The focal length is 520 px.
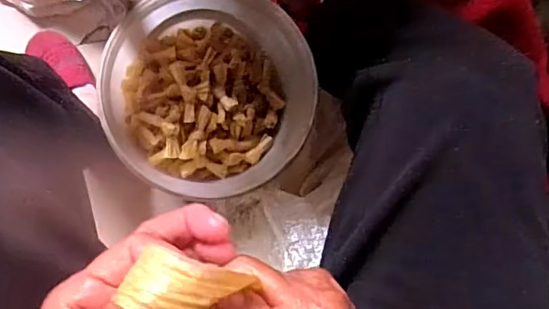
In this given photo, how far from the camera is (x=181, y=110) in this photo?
0.634 meters

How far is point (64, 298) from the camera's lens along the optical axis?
207 mm

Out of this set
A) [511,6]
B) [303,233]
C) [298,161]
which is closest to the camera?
[303,233]

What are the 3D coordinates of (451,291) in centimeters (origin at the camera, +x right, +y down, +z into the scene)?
(10.9, 8.6, 35.3)

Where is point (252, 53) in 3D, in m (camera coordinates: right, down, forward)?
(-0.031, -0.137, 0.698)

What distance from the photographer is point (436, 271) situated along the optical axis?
0.356m

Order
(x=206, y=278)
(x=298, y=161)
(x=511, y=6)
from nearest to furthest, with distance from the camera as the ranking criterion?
(x=206, y=278) → (x=298, y=161) → (x=511, y=6)

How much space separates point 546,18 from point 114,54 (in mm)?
547

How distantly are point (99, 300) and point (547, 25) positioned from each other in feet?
2.259

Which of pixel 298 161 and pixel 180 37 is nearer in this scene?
pixel 298 161

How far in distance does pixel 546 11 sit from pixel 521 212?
460mm

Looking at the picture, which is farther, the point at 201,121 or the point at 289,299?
the point at 201,121

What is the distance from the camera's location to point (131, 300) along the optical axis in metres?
0.194

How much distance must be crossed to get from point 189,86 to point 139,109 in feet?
0.226

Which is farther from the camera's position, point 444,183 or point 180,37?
point 180,37

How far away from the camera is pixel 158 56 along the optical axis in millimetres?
657

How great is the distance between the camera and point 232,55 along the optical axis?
68.6cm

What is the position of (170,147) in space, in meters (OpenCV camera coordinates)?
(-0.129, -0.009, 0.625)

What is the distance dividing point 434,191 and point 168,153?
1.170ft

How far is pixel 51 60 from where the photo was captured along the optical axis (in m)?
0.684

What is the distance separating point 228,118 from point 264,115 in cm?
6.7

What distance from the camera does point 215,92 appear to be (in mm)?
655

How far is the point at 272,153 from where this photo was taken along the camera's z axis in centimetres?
67.9
